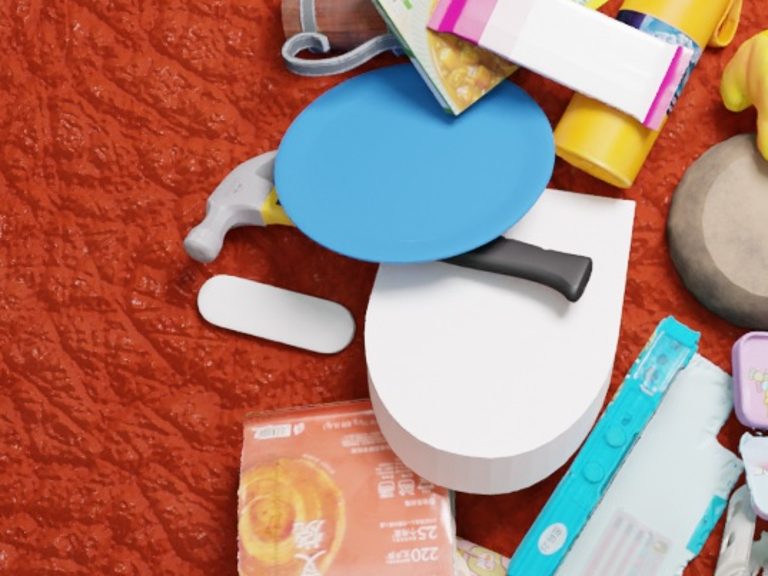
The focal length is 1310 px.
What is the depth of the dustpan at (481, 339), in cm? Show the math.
Opposite edges: (546, 190), (544, 479)
Actual span across the line of sight ≈ 22.7 cm
Span in the image = √((546 − 544)² + (479 − 190)²) = 289 px
Depth = focal length × actual span ÷ span in the image = 1310 × 22.7 ÷ 289 = 102.9 cm
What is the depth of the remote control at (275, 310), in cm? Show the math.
Opposite edges: (198, 294), (354, 335)
Actual span across the line of sight ≈ 13.6 cm
Span in the image = √((354 − 198)² + (335 − 294)²) = 161 px
Depth = focal length × actual span ÷ span in the image = 1310 × 13.6 ÷ 161 = 110.7 cm
